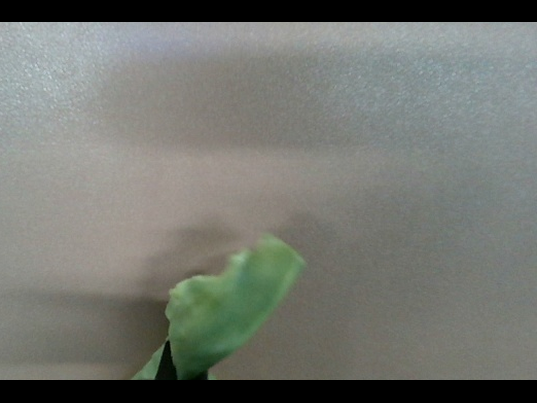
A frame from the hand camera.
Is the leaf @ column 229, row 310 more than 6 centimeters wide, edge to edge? nope
